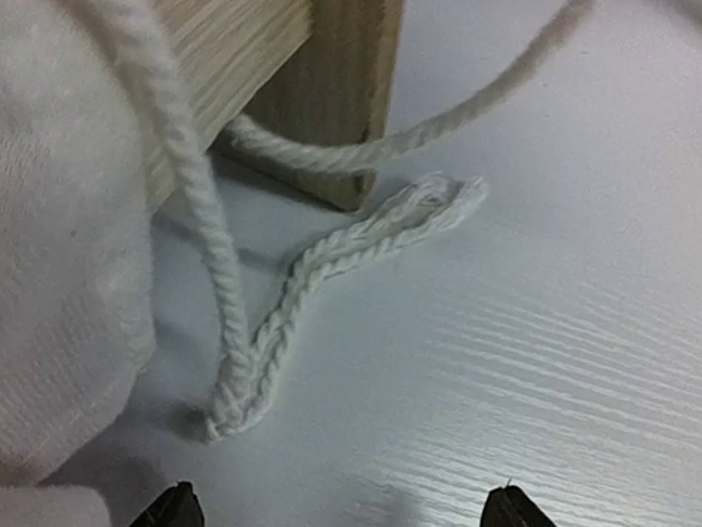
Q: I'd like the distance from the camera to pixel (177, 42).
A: 69 millimetres.
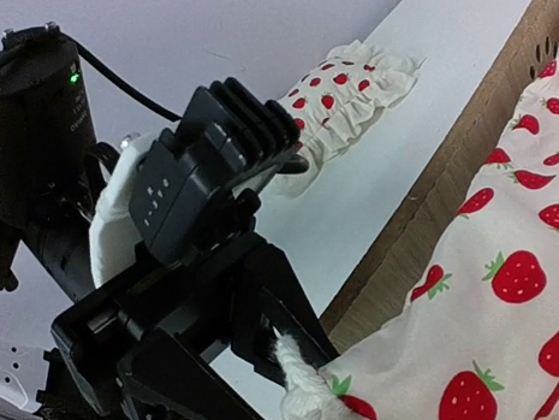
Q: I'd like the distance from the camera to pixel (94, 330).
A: 134 millimetres.
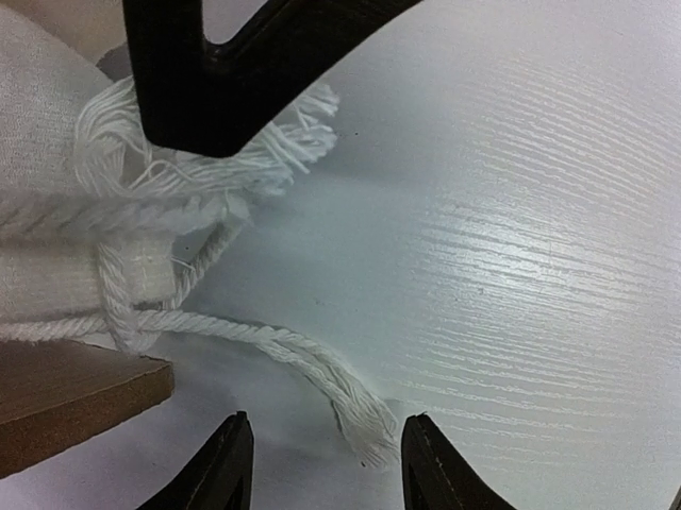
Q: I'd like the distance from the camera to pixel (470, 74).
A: 117 millimetres.
